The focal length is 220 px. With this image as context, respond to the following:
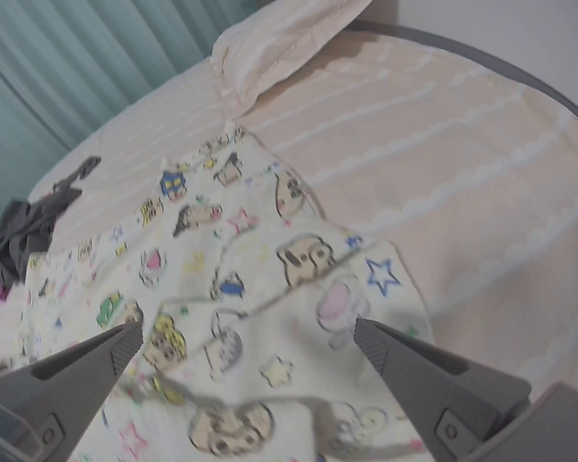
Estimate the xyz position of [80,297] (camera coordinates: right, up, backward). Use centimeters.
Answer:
(-27.5, -9.8, -21.3)

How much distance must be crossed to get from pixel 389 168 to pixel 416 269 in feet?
0.345

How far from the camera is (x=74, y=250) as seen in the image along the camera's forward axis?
0.897ft

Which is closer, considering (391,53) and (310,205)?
(310,205)

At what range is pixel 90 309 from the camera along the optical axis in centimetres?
20.6

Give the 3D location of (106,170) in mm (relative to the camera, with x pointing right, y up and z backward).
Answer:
(-469, 155, -442)

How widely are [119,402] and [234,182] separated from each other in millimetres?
241

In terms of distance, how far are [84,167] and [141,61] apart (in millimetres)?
961

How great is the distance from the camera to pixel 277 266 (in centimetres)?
16.3

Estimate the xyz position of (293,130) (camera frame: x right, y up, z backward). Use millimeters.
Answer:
(9, 137, -290)

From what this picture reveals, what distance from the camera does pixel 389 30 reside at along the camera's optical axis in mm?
360

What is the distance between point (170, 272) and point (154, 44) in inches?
59.48

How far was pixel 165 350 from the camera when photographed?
0.149 meters

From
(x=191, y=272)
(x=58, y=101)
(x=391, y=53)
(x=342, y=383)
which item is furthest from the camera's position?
(x=58, y=101)

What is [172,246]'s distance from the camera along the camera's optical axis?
21.6 cm

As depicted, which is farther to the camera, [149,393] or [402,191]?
[402,191]

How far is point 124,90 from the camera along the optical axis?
1026 millimetres

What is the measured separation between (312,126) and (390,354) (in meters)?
0.275

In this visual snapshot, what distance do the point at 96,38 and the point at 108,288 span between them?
158.2 cm

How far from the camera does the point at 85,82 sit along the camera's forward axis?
861 mm

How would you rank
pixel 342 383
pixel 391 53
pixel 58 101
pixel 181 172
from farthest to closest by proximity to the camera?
1. pixel 58 101
2. pixel 391 53
3. pixel 181 172
4. pixel 342 383

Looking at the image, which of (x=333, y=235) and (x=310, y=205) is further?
(x=310, y=205)

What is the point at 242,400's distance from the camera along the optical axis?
12.7 centimetres
